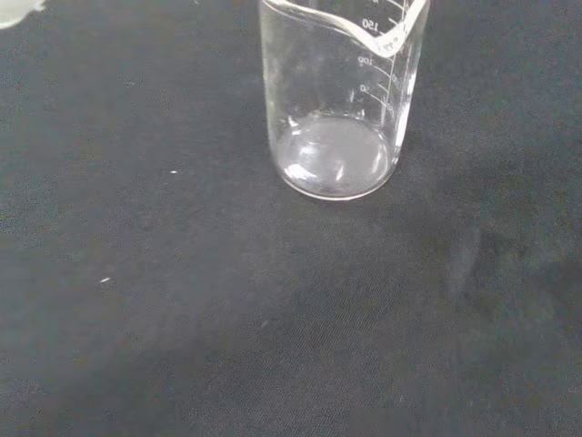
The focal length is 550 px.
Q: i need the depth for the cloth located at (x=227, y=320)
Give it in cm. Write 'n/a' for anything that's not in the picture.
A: about 22.9 cm
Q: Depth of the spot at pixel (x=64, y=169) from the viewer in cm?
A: about 27.9 cm
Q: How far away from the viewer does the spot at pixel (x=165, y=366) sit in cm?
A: about 21.6 cm
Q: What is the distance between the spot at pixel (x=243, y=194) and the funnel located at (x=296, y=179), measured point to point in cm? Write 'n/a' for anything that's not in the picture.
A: n/a
